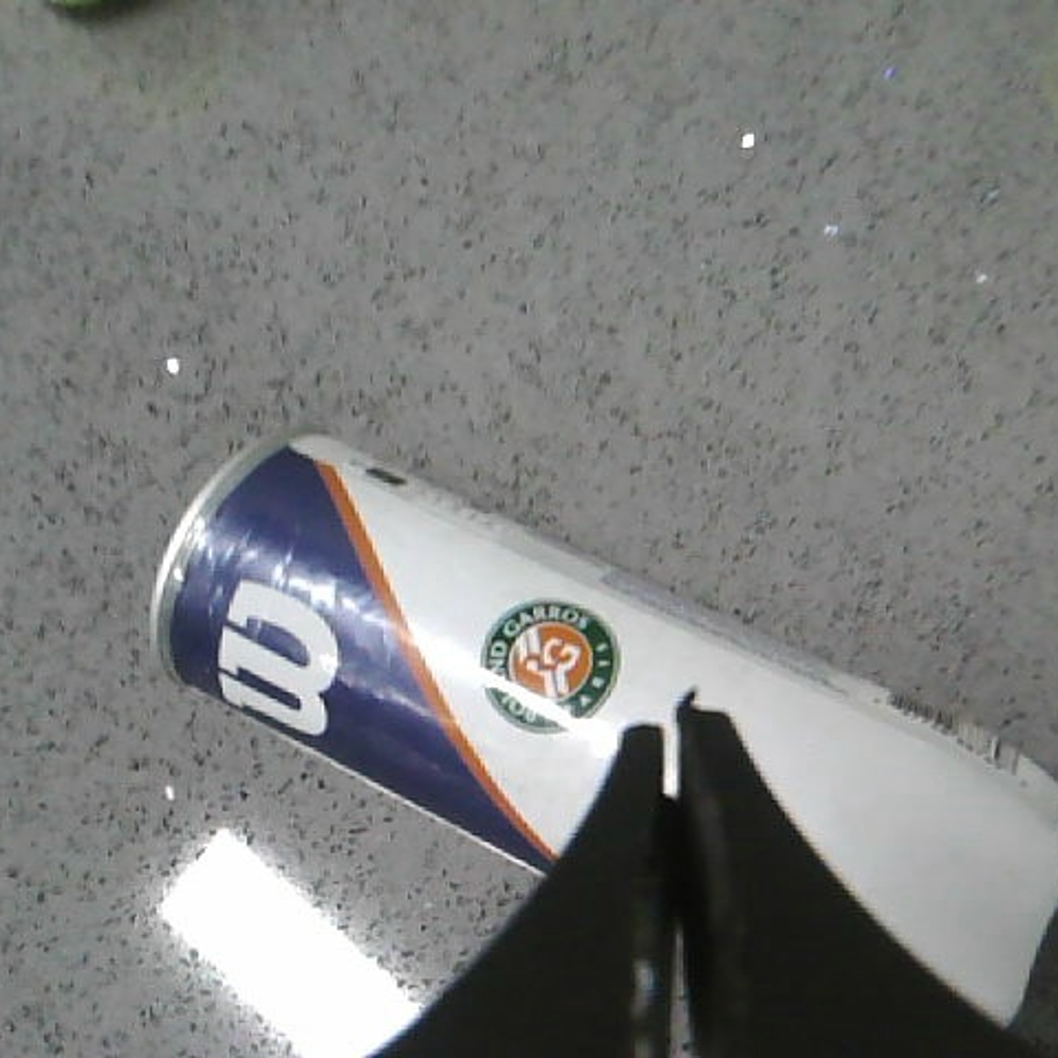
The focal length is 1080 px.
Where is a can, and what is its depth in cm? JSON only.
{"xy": [424, 640], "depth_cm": 23.6}
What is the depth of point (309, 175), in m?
0.39
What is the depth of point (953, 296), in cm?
35.6
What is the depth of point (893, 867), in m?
0.21
